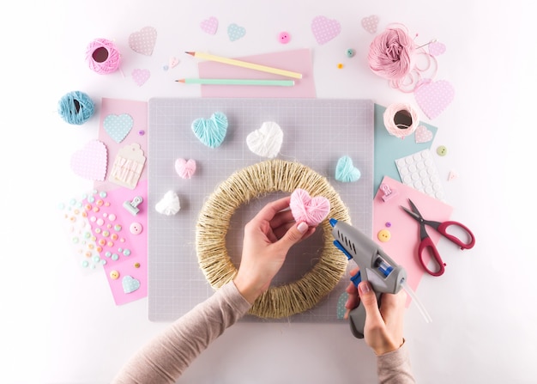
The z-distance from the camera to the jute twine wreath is 0.834 m.
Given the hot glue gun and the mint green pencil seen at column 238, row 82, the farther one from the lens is the mint green pencil.
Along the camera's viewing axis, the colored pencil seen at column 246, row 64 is 0.862 m out.
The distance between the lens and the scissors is 0.866 m.
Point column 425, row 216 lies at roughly 0.874 m from the camera.
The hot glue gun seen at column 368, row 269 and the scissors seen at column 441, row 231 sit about 0.183 m from each other.
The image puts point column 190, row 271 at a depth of 0.873 m.
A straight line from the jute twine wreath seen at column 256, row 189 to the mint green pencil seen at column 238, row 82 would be 0.166 m long.
